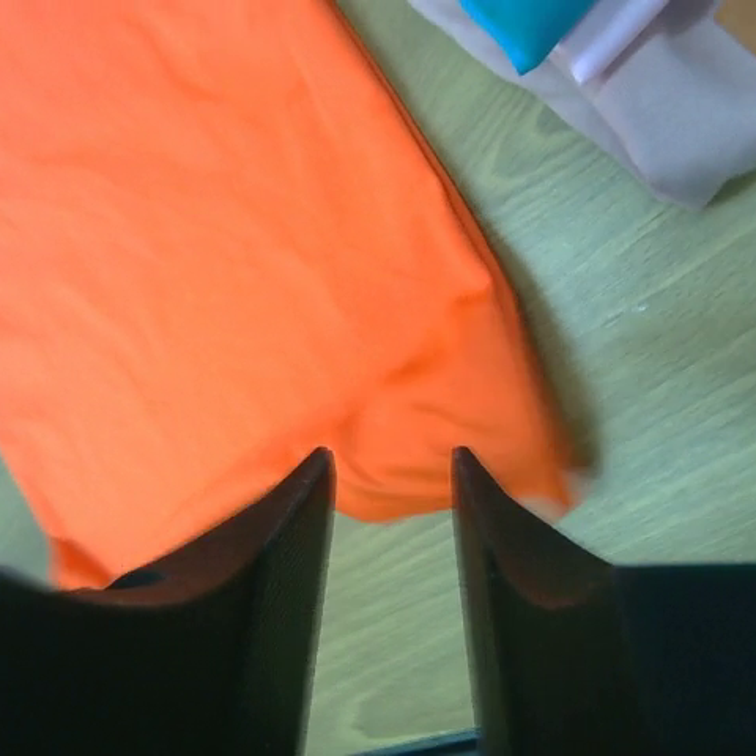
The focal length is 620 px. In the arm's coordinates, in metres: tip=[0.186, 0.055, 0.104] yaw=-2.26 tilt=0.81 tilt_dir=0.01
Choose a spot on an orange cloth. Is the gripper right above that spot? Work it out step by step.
Orange cloth: at (199, 263)
Where the gripper would land: (515, 390)
Error right in the image ~ -0.183 m
Error up in the image ~ 0.032 m
Image right, in the arm's axes = (cos(yaw), sin(yaw)) = (cos(-2.26), sin(-2.26)) = (-0.636, -0.772)
Image up, in the arm's axes = (-sin(yaw), cos(yaw)) = (0.772, -0.636)
Move = error right * image right + error up * image up = -0.183 * (-0.636, -0.772) + 0.032 * (0.772, -0.636) = (0.141, 0.121) m
New position = tip + move = (0.186, 0.055) + (0.141, 0.121) = (0.327, 0.176) m
Distance to move = sqrt(0.141**2 + 0.121**2) = 0.186 m
Lined up (within 0.02 m)? 0.186 >= 0.02, so no
